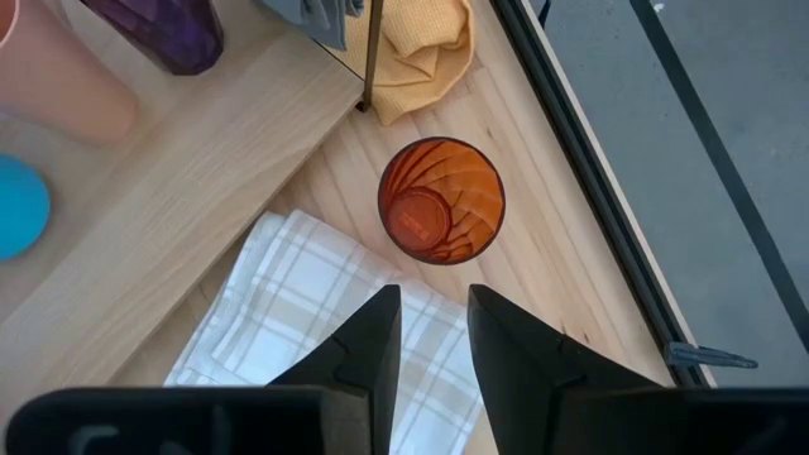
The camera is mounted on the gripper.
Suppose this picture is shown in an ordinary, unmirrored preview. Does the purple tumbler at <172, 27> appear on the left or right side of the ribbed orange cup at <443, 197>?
left

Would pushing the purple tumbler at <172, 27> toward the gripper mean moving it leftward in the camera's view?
no

